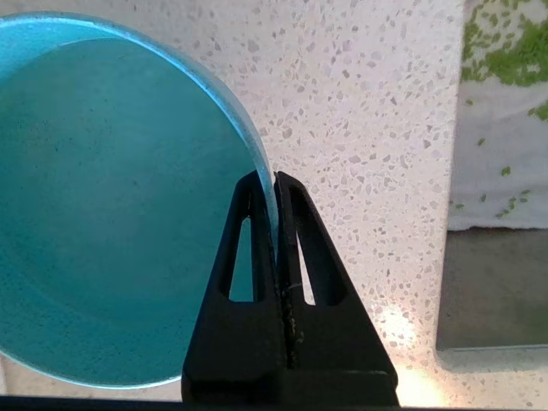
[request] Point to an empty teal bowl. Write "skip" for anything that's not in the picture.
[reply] x=43, y=200
